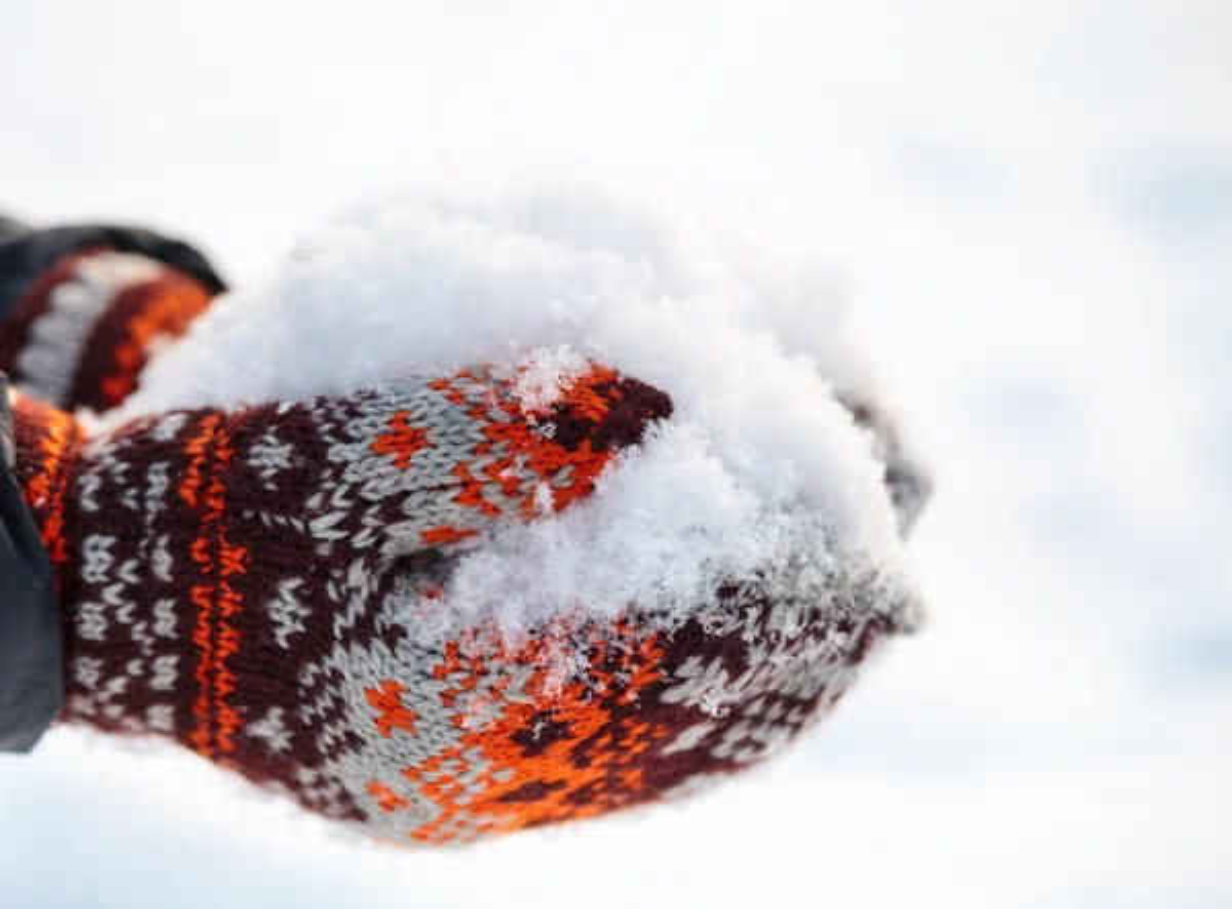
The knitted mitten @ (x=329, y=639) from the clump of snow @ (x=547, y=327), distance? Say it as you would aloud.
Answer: ten centimetres
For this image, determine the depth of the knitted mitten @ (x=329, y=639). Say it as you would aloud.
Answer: forty-seven centimetres
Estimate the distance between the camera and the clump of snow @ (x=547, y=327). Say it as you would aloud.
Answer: forty-seven centimetres
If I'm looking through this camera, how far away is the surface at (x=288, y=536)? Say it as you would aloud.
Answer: forty-six centimetres
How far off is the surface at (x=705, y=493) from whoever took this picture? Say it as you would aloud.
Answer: forty-five centimetres
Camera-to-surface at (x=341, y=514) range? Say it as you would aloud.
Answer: forty-five centimetres
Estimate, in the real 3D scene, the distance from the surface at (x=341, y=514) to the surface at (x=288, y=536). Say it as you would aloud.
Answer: two centimetres
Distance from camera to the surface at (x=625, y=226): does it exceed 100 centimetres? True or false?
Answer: false
